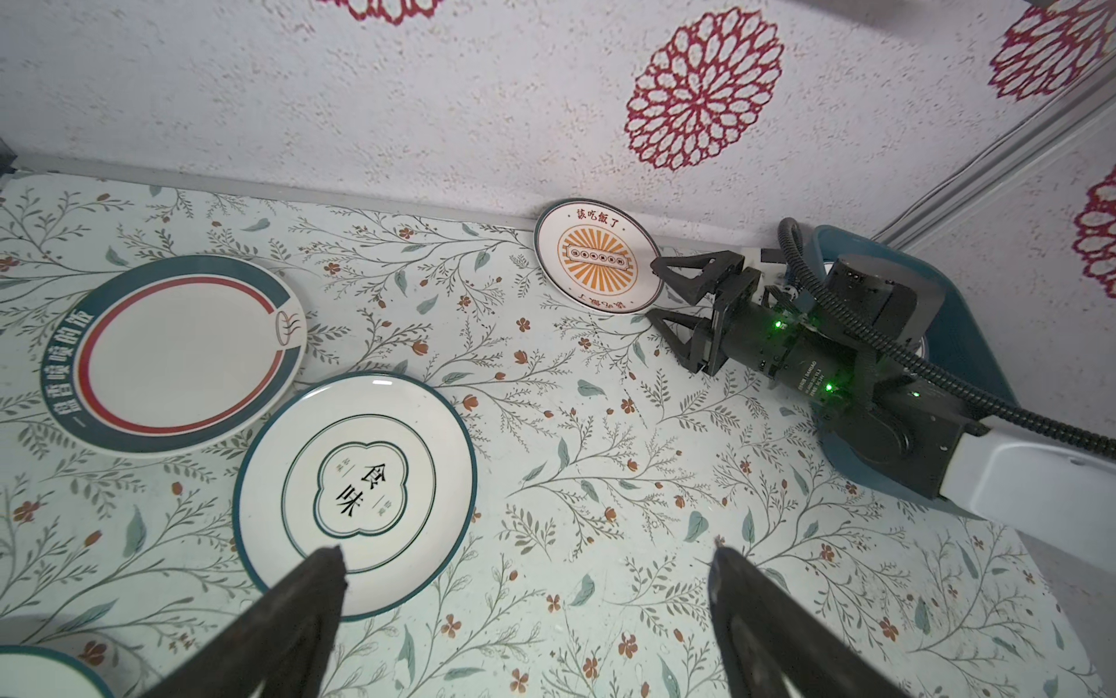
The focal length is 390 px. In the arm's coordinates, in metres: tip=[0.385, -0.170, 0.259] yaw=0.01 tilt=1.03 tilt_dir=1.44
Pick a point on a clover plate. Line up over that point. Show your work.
Clover plate: pixel (356, 492)
Going straight down, the gripper lands at: (445, 590)
Gap right in the image ~ -0.078 m
Gap up in the image ~ 0.065 m
Image right, in the arm's axes = (cos(yaw), sin(yaw)) = (cos(0.01), sin(0.01)) = (1.000, 0.010)
Image up, in the arm's axes = (-sin(yaw), cos(yaw)) = (-0.010, 1.000)
Move = gap right * image right + gap up * image up = -0.078 * (1.000, 0.010) + 0.065 * (-0.010, 1.000) = (-0.079, 0.064) m
Target = tip + move = (0.385, -0.170) + (-0.079, 0.064) = (0.306, -0.106) m
Length of the move = sqrt((-0.079)**2 + 0.064**2) = 0.102 m
Lined up before moving (within 0.02 m)? 0.102 >= 0.02, so no
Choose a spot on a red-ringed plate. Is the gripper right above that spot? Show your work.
Red-ringed plate: pixel (175, 353)
Going straight down, the gripper lands at: (445, 590)
Gap right in the image ~ -0.245 m
Gap up in the image ~ 0.165 m
Image right, in the arm's axes = (cos(yaw), sin(yaw)) = (cos(0.01), sin(0.01)) = (1.000, 0.010)
Image up, in the arm's axes = (-sin(yaw), cos(yaw)) = (-0.010, 1.000)
Move = gap right * image right + gap up * image up = -0.245 * (1.000, 0.010) + 0.165 * (-0.010, 1.000) = (-0.247, 0.163) m
Target = tip + move = (0.385, -0.170) + (-0.247, 0.163) = (0.138, -0.007) m
Length of the move = sqrt((-0.247)**2 + 0.163**2) = 0.296 m
Lined up (within 0.02 m)? 0.296 >= 0.02, so no
